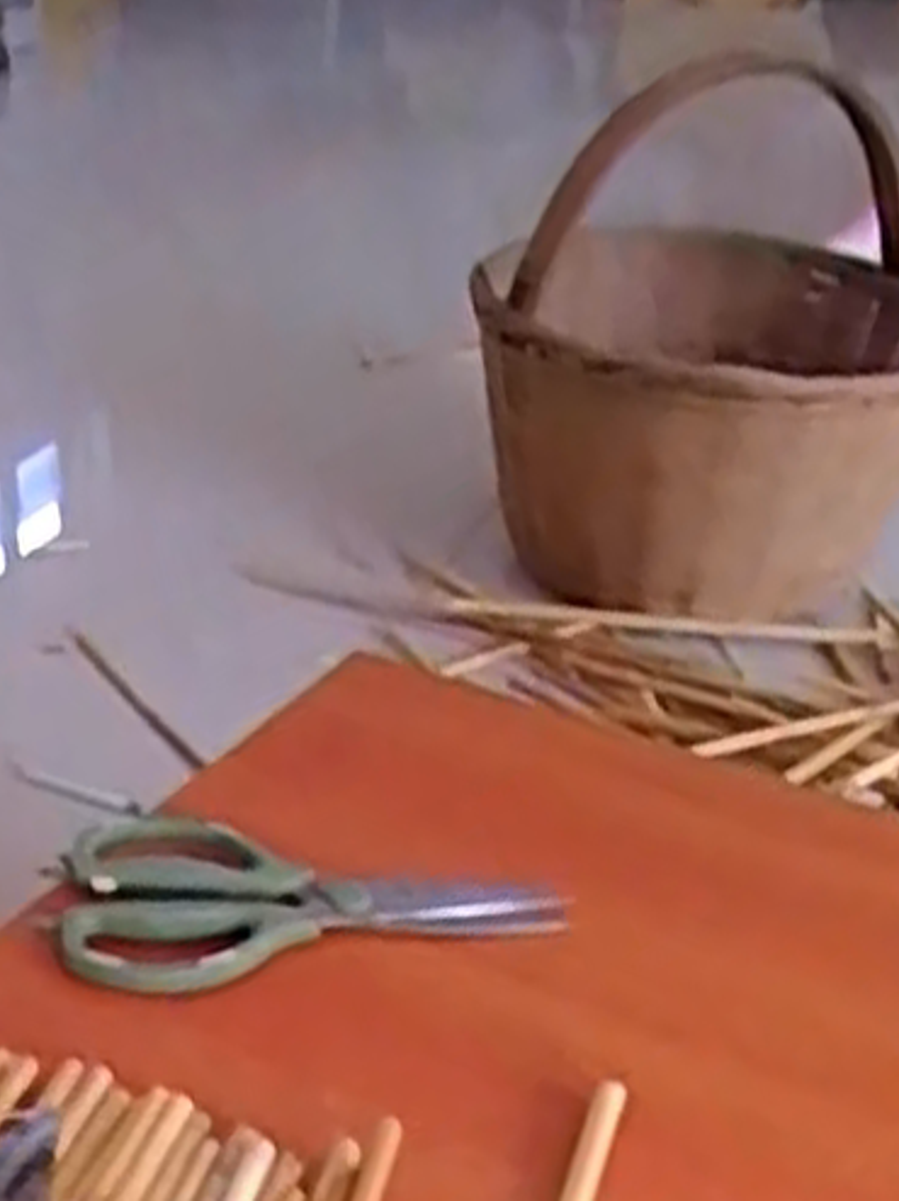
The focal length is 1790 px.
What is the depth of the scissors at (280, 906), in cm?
75.7
